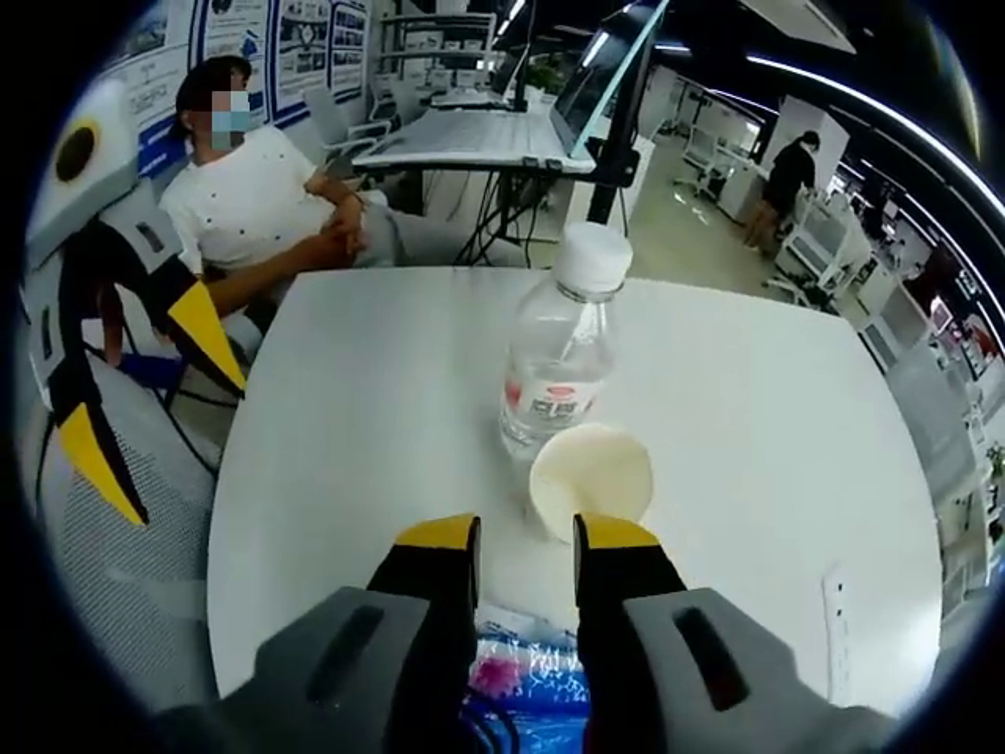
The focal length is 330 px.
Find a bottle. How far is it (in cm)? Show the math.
Location: (559, 365)
Endpoints: (513, 332), (612, 349)
Size in the image = √((612 - 513)² + (349 - 332)²) = 100 px
True size ≈ 5.2 cm
Depth = focal length · true size / size in the image = 330 · 5.2 / 100 = 17.2 cm
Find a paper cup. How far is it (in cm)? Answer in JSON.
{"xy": [594, 470], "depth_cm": 19.6}
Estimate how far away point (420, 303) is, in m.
0.346
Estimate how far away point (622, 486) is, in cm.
18.0
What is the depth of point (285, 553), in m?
0.171
